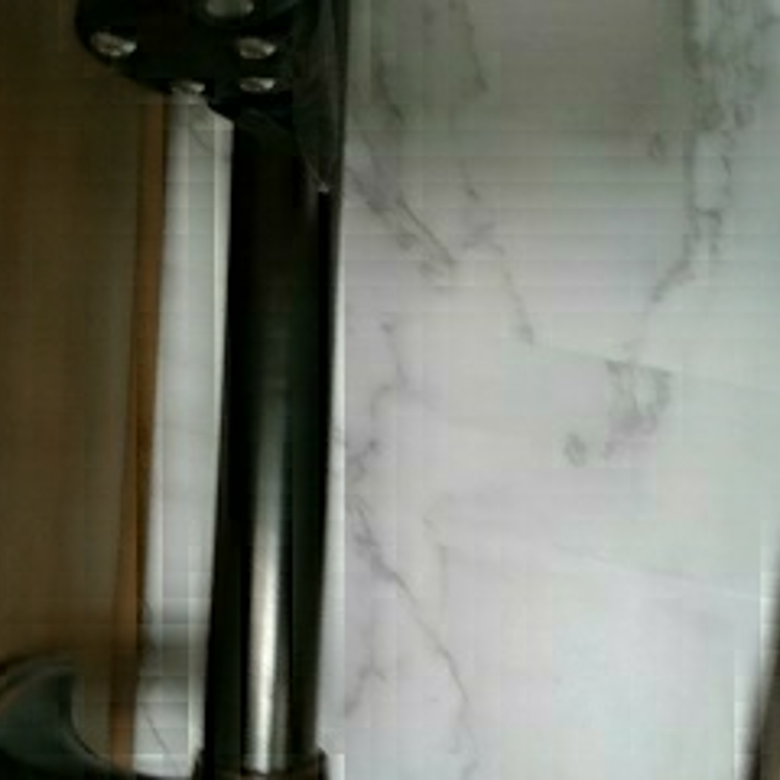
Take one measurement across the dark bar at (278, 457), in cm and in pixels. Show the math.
Physical size ≈ 1.9 cm
Endpoints: (223, 456), (326, 459)
Apparent size = √((326 - 223)² + (459 - 456)²) = 103 px
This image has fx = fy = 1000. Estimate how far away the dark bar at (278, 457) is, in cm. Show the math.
Depth = focal length · physical size / apparent size = 1000 · 1.9 / 103 = 18.4 cm
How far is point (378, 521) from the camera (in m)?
0.260
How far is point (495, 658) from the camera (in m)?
0.255
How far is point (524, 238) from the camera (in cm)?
26.0
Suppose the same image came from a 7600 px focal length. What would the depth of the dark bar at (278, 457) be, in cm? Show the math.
Depth = focal length · physical size / apparent size = 7600 · 1.9 / 103 = 140.2 cm
